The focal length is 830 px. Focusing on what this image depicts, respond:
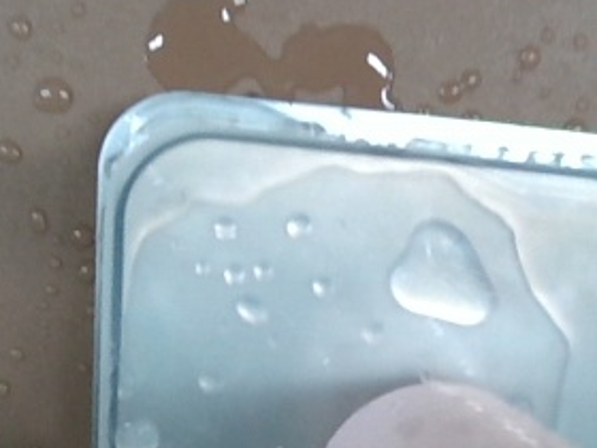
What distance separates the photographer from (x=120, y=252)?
0.185m

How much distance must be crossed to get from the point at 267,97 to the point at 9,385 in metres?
0.104

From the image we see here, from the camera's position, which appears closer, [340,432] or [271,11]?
[340,432]

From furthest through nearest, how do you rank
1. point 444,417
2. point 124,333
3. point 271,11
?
1. point 271,11
2. point 124,333
3. point 444,417

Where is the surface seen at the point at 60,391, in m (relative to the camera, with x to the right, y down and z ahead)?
(-0.065, 0.046, 0.228)

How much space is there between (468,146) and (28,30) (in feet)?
0.365

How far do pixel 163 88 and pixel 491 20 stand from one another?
8.7 cm

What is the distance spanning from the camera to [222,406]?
0.623 ft

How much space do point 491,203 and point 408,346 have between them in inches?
1.48

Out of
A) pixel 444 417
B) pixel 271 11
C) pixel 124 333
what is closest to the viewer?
pixel 444 417

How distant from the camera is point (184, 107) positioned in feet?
0.635

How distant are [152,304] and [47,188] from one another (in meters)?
0.054

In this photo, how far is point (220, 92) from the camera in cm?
21.9

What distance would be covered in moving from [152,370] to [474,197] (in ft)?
0.271

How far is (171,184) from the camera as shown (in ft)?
0.602

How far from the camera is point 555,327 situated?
0.620ft

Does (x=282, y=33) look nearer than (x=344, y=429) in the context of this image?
No

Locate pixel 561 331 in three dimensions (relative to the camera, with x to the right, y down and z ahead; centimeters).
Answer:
(6.2, 2.5, 18.9)

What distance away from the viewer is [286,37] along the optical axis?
21.8 centimetres

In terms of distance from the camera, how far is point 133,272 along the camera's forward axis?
185 mm

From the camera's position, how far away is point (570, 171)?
0.617 ft

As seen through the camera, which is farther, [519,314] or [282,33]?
[282,33]

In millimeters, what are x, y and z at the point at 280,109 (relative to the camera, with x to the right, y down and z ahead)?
(-4, -25, 194)
